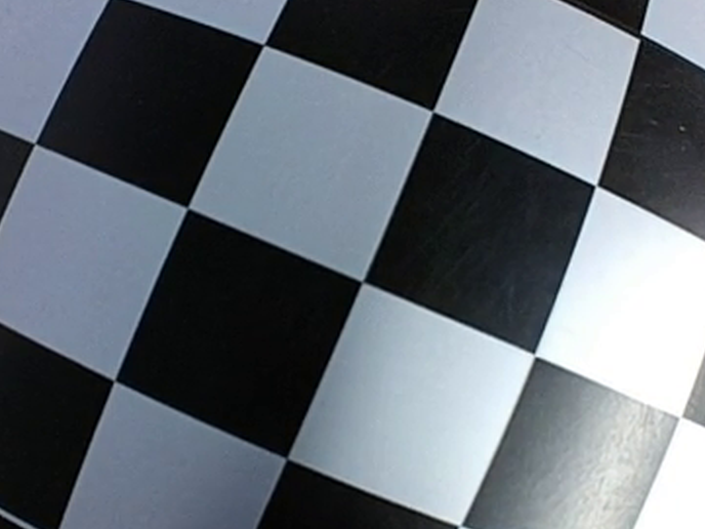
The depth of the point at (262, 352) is 10.8 cm.
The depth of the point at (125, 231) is 10.8 cm.
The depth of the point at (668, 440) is 10.9 cm.
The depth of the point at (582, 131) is 11.3 cm.
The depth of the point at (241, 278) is 10.8 cm.
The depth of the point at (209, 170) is 11.0 cm.
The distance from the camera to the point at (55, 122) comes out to 11.0 cm.
